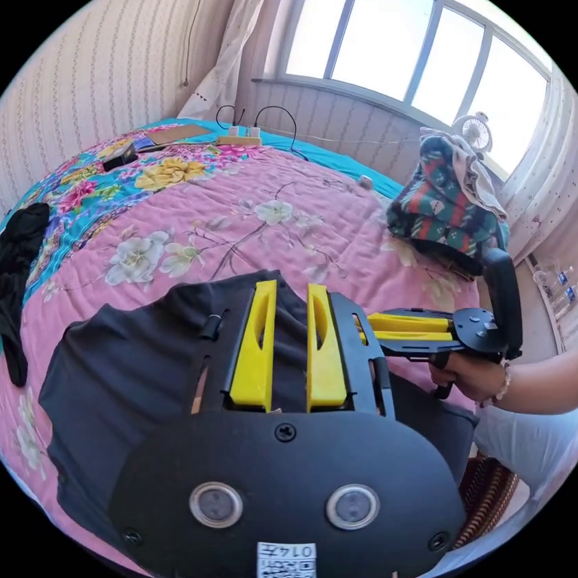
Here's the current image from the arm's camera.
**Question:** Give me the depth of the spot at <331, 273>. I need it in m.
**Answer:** about 0.353 m

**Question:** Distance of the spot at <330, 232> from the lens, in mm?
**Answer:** about 424 mm

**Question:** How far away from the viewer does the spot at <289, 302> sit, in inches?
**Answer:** about 11.7 in

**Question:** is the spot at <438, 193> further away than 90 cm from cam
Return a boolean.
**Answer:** false

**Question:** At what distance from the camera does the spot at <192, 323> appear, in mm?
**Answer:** about 245 mm

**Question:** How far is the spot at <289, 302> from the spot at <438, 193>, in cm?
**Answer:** about 45.4 cm

